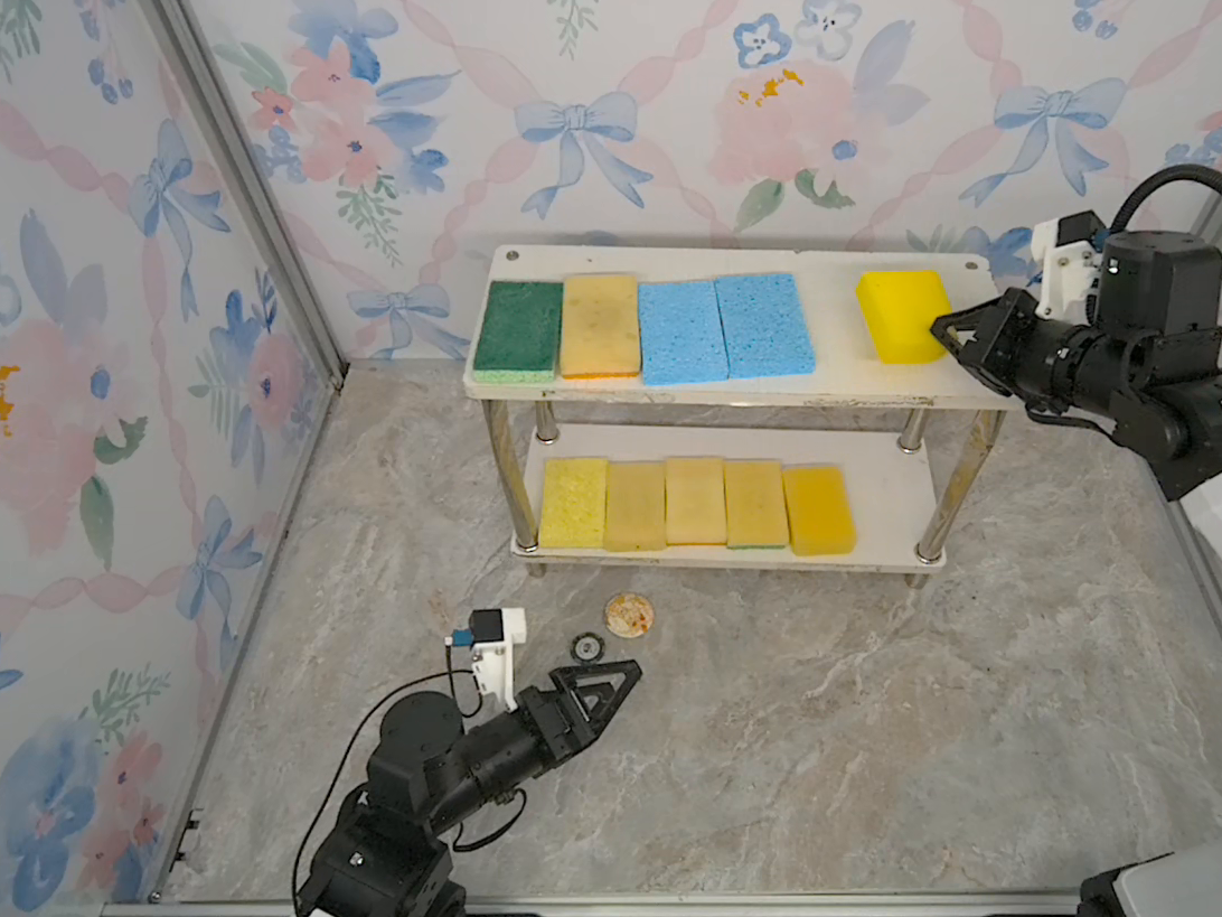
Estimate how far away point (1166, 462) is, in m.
0.51
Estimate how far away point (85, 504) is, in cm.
74.0
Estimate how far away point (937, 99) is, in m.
0.96
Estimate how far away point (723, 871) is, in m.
0.81
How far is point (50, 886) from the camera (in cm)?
71.7
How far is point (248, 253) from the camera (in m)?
1.07
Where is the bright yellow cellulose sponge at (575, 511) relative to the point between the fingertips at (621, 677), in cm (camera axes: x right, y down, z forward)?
-7.1, -13.5, 22.2
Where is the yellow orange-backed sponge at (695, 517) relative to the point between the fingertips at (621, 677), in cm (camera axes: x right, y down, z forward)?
6.9, -12.8, 20.9
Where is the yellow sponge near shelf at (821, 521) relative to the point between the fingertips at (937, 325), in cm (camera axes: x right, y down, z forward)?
-6.0, 18.9, 24.2
